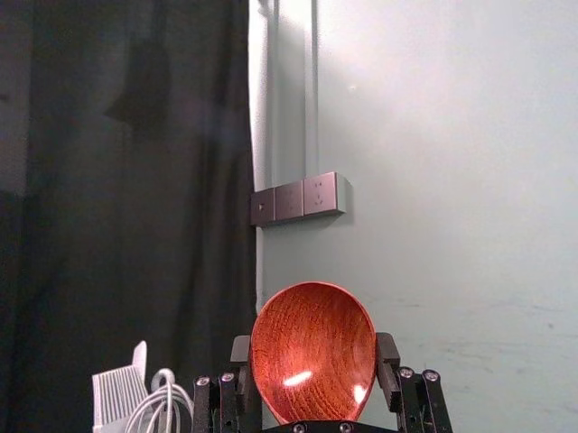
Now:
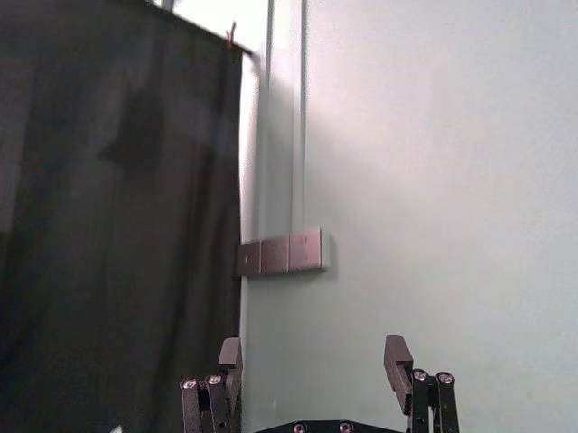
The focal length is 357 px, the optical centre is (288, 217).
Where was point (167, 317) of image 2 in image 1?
[186, 266]
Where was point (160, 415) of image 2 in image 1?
[185, 356]
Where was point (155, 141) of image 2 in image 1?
[163, 89]
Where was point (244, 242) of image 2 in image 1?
[257, 189]
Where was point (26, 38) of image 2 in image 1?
out of view
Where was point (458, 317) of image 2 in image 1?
[478, 253]
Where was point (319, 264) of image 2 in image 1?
[334, 208]
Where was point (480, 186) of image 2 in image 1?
[504, 116]
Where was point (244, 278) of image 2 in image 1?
[259, 225]
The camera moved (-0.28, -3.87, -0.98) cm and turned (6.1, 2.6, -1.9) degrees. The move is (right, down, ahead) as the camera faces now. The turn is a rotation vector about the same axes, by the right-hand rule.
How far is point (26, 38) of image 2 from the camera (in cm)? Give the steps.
Match in image 1: out of view, so can't triangulate
Depth by eye ≈ 73.4 cm
